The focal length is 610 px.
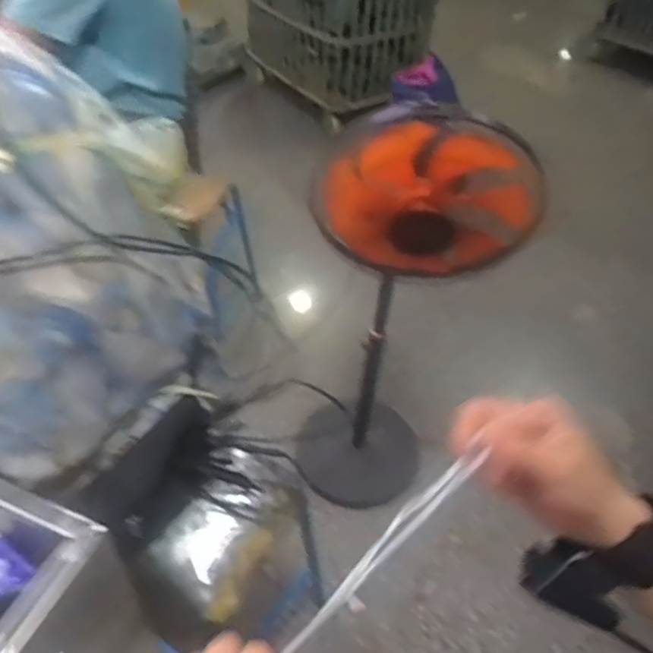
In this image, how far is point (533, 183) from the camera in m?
0.881

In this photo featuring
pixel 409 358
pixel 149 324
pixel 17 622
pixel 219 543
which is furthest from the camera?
pixel 409 358

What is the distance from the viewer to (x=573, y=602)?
1.323 feet

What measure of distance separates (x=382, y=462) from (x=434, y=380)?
370 millimetres

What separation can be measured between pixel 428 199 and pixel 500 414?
545mm

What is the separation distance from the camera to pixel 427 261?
0.963m

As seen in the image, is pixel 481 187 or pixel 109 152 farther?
pixel 481 187

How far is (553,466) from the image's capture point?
0.367 meters

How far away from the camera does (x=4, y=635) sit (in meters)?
0.445

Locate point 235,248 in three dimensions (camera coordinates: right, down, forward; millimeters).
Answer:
(-284, -241, 1879)

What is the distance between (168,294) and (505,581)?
3.607 ft

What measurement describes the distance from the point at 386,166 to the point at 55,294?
0.456m

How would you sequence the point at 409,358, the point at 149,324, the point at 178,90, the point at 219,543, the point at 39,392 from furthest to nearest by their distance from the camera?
the point at 409,358, the point at 178,90, the point at 219,543, the point at 149,324, the point at 39,392

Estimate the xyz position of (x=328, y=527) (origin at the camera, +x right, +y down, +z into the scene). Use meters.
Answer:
(0.005, 0.501, 1.512)

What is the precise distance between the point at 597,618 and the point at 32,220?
1.865ft

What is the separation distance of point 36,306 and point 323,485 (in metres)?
1.130

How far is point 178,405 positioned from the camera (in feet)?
2.549

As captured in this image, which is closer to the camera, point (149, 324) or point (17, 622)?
point (17, 622)

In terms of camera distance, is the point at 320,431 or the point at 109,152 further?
the point at 320,431

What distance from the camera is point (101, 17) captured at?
1281 mm

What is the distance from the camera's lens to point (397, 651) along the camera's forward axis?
4.280 feet

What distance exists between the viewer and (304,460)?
157.9 cm

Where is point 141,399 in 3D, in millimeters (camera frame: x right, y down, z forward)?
(-223, 88, 731)
